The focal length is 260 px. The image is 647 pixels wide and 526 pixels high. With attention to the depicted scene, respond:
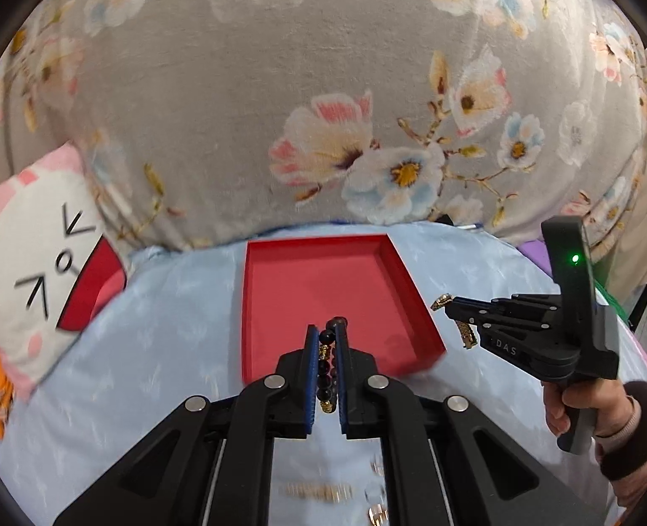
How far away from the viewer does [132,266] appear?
0.41m

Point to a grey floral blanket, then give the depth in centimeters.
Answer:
[326, 117], 37.4 centimeters

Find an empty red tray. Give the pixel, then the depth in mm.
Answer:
(326,286), 417 mm

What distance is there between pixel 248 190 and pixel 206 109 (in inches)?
6.77

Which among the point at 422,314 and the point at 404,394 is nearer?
the point at 404,394

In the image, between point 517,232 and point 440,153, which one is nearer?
point 440,153

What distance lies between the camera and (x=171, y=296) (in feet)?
1.22

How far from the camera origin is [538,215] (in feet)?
1.75

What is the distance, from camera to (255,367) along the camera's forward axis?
302 mm

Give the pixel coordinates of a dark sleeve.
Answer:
(634, 441)

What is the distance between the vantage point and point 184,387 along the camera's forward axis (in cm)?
26.4

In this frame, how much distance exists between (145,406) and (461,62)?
0.71 m

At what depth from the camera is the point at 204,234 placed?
48.8 centimetres

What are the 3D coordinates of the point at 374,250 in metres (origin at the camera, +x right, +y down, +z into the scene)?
(0.093, -0.023, 0.469)

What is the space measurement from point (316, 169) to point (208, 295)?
0.940ft

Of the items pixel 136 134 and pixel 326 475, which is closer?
pixel 326 475

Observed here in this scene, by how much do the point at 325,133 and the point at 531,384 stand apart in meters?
0.53

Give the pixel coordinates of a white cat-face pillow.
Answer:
(44, 265)

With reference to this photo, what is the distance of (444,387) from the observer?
285 millimetres

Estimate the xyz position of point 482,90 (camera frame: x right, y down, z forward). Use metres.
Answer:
(0.305, -0.332, 0.345)

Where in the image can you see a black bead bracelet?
[326, 370]

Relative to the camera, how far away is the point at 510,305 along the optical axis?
0.20 meters
